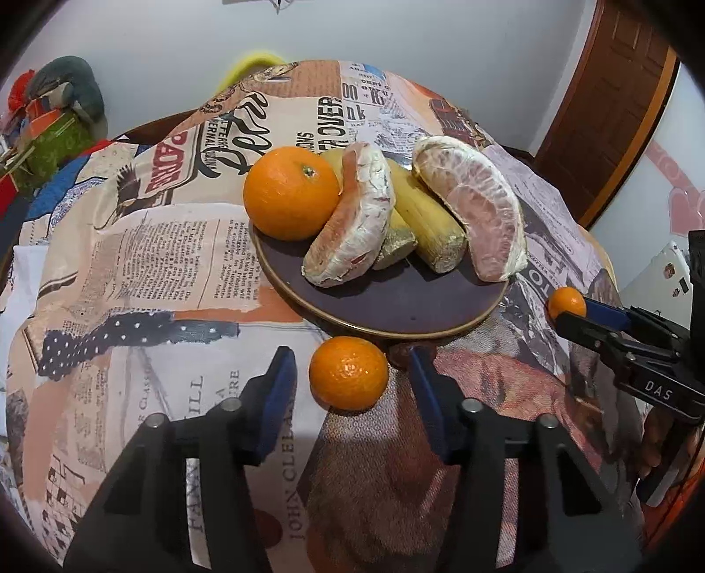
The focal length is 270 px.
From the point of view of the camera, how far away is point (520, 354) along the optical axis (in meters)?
0.148

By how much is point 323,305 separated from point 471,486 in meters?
0.115

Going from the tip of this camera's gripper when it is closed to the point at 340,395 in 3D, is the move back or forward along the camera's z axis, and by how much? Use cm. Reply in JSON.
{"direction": "back", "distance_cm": 2.5}

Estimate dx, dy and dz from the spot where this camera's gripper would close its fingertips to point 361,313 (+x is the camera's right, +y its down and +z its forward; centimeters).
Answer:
(0.5, -1.9, 1.9)

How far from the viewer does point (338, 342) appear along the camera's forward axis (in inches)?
4.68

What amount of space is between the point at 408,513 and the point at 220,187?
0.260 m

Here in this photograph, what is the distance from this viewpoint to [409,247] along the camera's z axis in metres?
0.162

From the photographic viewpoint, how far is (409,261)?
18.9 cm

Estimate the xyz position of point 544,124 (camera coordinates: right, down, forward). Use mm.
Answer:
(1562, -1302, 1510)

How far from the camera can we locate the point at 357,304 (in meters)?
0.157

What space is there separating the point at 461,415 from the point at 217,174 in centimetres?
26.1

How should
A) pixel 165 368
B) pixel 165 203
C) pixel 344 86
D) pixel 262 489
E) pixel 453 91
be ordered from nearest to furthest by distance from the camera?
pixel 262 489
pixel 165 368
pixel 165 203
pixel 344 86
pixel 453 91

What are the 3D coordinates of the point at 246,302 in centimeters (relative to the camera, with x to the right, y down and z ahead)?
(-6.1, 1.0, 14.5)

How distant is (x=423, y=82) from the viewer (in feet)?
3.975

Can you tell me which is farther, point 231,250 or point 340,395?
point 231,250

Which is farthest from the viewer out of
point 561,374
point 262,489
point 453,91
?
point 453,91

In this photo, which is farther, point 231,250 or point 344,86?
point 344,86

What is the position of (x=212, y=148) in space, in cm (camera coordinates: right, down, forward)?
(-17.4, -16.8, 27.2)

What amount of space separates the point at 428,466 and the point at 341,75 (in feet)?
2.000

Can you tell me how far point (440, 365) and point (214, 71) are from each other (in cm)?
145.7

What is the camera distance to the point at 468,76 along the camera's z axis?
3.897 ft

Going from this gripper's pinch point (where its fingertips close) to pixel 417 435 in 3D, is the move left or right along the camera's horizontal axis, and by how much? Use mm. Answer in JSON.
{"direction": "right", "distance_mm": 32}

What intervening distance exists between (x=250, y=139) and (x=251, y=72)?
109.2 centimetres

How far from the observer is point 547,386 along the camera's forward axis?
135mm

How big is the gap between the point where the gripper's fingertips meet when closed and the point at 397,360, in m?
0.026

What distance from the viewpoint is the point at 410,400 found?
0.421ft

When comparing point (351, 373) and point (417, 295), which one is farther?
point (417, 295)
